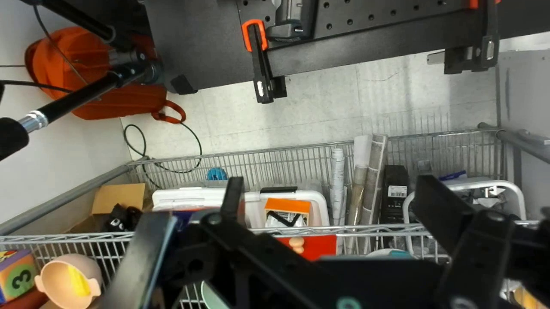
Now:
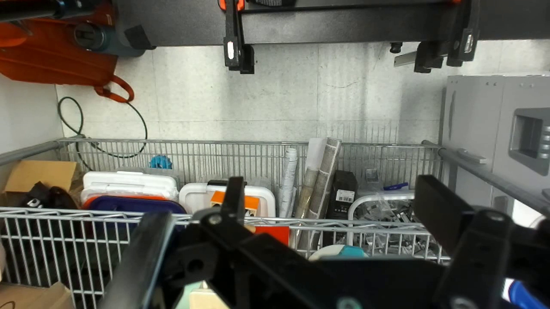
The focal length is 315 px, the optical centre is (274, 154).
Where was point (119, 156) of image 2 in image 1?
[179, 171]
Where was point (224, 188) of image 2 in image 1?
[275, 194]
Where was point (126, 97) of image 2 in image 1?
[179, 118]
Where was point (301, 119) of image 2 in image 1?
[345, 118]
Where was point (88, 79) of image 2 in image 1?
[146, 107]
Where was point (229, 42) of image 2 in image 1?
[258, 81]
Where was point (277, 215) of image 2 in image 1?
[330, 216]
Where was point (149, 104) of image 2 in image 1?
[200, 122]
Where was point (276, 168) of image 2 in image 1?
[325, 169]
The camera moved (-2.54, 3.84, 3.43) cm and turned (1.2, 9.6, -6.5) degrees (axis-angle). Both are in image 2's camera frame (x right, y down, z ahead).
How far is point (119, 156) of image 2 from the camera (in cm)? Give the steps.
Match in image 1: (179, 171)
Lens distortion: small
With the camera's turn undone = (179, 171) rotated by (-1.2, -9.6, 6.5) degrees = (116, 164)
Parallax in y = 164 − 156 = 8 px, too small to triangulate
Depth ≈ 124.9 cm
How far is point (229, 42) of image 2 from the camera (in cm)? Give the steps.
Match in image 1: (258, 81)
Lens distortion: small
With the camera's turn undone = (258, 81) rotated by (-1.2, -9.6, 6.5) degrees = (213, 82)
Parallax in y = 82 − 42 = 40 px
Pixels from centre = 82 − 154 = -72 px
Depth = (focal length × move down − pixels from centre × move ahead) / parallax = (315 × 3.84 − (-72) × 3.43) / 40 = (1209.6 − (-246.96)) / 40 = 1456.56 / 40 = 36.4 cm
